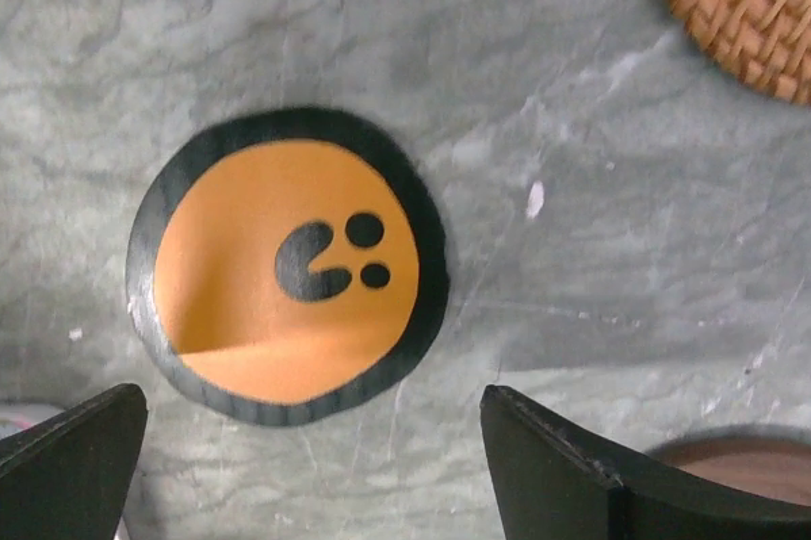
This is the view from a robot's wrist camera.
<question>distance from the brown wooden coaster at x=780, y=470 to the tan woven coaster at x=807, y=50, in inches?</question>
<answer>About 4.3 inches.</answer>
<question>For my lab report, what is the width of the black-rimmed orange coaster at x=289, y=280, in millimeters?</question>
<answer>Maybe 87 millimeters.</answer>
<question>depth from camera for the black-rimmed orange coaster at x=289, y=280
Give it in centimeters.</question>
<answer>Roughly 15.3 centimeters from the viewpoint.</answer>
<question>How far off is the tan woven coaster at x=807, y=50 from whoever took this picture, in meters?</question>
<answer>Depth: 0.116 meters.</answer>
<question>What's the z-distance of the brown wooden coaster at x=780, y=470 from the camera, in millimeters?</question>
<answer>The depth is 161 millimeters.</answer>
